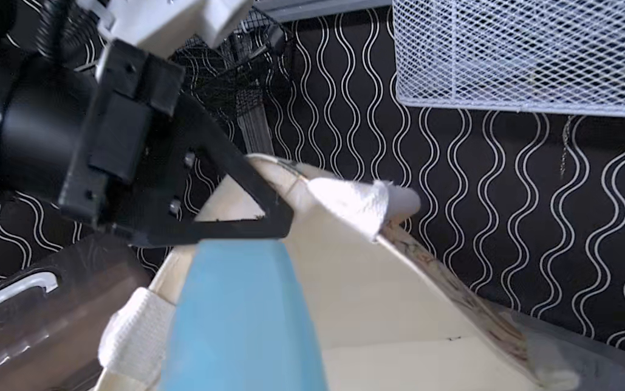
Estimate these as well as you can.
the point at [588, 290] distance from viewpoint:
574 mm
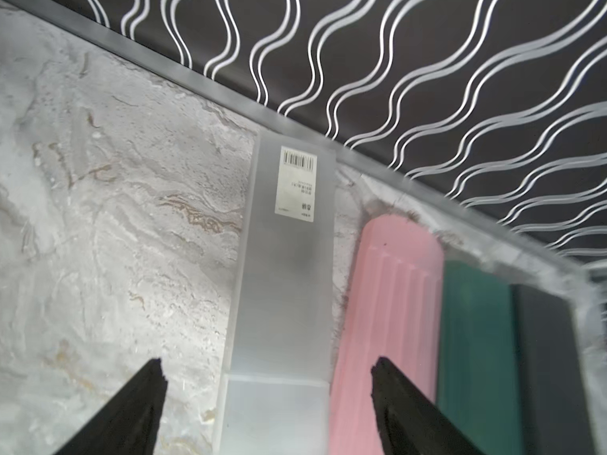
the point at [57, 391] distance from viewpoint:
137 mm
